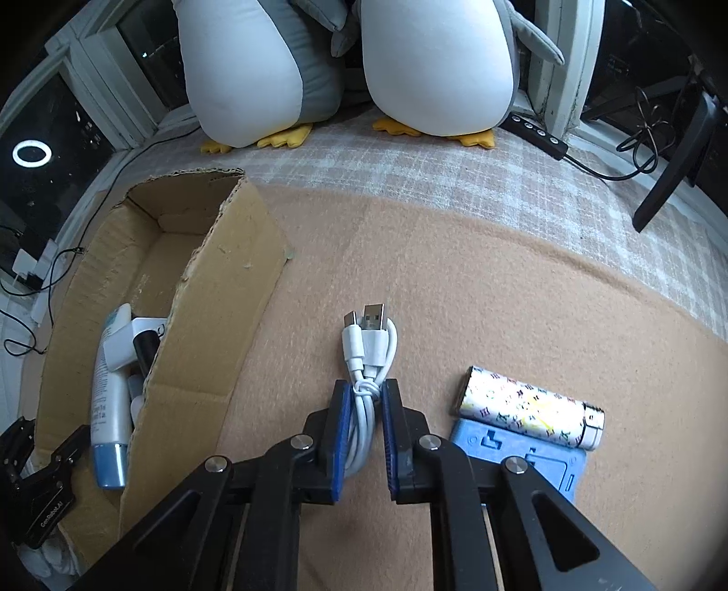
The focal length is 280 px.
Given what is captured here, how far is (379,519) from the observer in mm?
108

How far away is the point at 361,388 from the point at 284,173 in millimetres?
188

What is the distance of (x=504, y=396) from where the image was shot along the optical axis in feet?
0.362

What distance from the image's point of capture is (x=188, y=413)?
102 mm

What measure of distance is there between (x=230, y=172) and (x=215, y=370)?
9.7 centimetres

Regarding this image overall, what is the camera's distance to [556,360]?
0.396ft

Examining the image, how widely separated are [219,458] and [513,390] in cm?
11.8

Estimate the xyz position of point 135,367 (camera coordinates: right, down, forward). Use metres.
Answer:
(-0.158, 0.035, 0.142)

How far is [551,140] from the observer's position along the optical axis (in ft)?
0.561

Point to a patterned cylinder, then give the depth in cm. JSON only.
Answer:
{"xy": [528, 404], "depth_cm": 10.7}

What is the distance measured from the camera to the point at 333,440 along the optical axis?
75mm

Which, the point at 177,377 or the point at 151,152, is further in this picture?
the point at 151,152

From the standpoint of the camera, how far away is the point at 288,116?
200 mm

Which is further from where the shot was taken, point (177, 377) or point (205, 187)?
point (205, 187)

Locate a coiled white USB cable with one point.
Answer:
(368,355)

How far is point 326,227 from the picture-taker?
17.3 centimetres

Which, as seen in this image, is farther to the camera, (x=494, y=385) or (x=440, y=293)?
(x=440, y=293)

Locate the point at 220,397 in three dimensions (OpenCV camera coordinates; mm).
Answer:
(-74, 42, 127)
